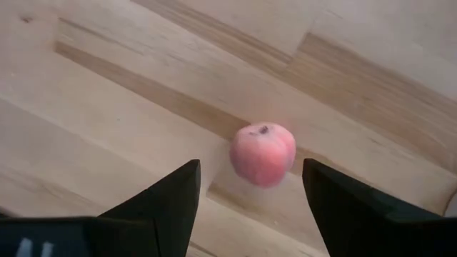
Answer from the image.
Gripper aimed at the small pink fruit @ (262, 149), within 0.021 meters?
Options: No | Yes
Yes
